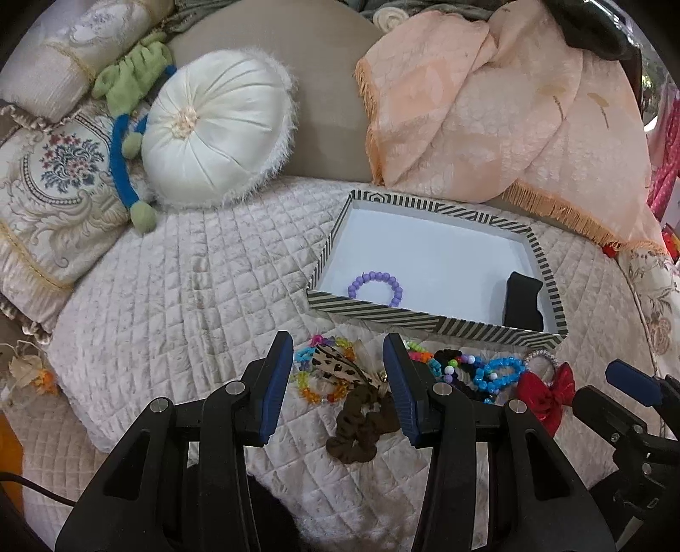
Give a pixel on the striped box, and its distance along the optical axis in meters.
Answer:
[374, 312], 0.278 meters

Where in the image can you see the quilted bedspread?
[170, 297]

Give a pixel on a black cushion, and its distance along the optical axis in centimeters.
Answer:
(525, 304), 25.9 centimeters

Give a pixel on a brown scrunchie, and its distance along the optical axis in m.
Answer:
(361, 429), 0.192 m

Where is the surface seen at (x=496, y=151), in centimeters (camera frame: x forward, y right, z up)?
(38.5, 30.1, 23.8)

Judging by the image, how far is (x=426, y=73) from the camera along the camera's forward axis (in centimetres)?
35.1

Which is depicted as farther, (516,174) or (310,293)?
(516,174)

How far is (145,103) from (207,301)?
65.4cm

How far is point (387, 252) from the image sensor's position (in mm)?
371

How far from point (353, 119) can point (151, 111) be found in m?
0.484

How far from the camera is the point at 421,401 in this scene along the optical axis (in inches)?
2.88

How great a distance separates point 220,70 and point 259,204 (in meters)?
0.304

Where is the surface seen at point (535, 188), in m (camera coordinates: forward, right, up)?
(0.390, 0.398, 0.179)

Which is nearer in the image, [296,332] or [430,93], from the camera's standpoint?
[296,332]

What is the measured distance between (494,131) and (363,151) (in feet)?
0.925

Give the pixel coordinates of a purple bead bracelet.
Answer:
[376,289]

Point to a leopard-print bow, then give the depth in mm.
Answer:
[336,365], 231 mm

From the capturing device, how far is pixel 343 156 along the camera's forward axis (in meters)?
0.540

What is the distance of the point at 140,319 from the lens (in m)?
0.295

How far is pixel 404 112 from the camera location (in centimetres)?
39.3

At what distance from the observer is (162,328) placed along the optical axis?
286mm

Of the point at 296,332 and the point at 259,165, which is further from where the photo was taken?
the point at 259,165

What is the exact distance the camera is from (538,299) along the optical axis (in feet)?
0.990
